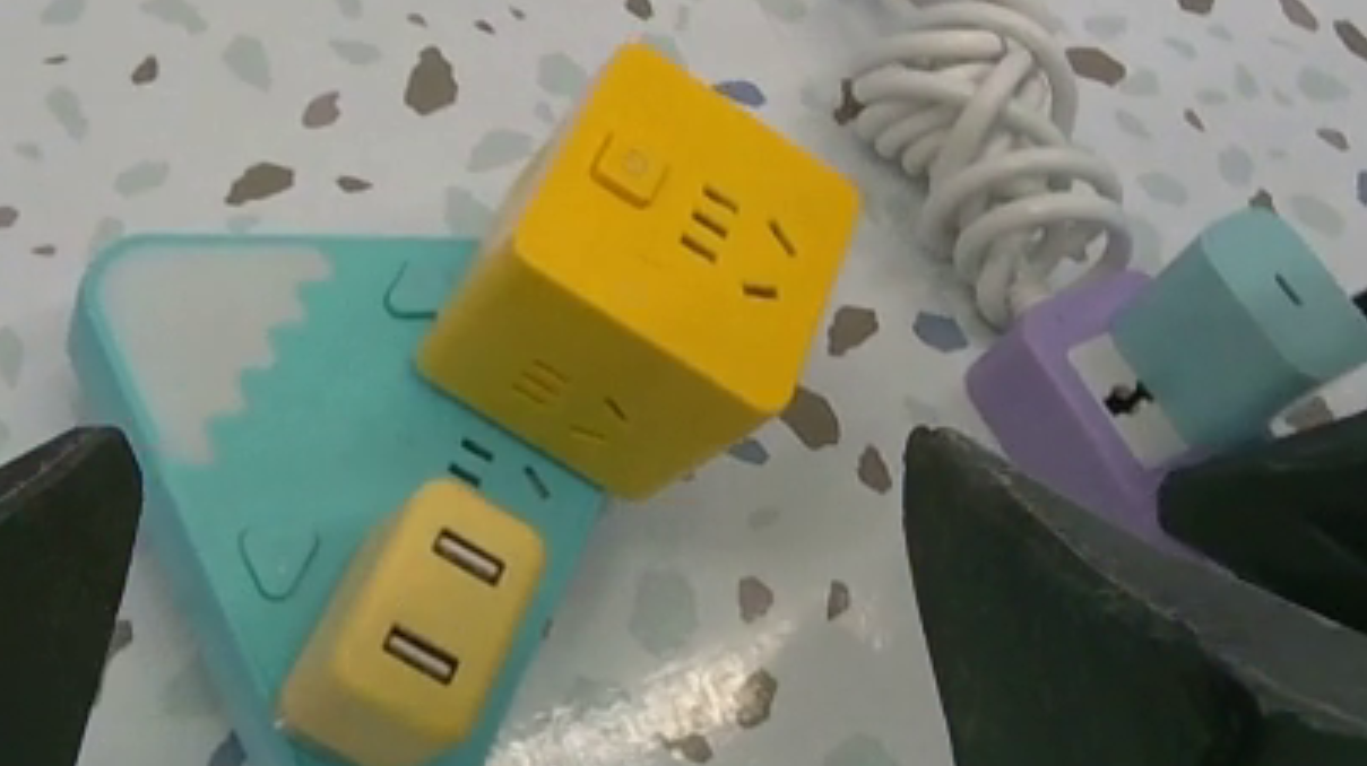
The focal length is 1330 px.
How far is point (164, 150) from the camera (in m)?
0.341
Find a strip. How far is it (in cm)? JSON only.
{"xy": [1076, 405], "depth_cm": 32.6}
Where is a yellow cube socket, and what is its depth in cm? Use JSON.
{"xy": [632, 266], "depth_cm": 23.7}
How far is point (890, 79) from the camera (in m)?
0.375
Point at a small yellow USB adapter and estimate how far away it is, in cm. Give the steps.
Location: (415, 621)
Edges: (346, 765), (494, 506)
Size in pixels = sqrt((494 - 346)^2 + (765 - 506)^2) = 298 px
Physical size ≈ 5.0 cm
Distance from the camera = focal length * physical size / size in pixels = 1330 * 5.0 / 298 = 22.3 cm
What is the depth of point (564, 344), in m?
0.243
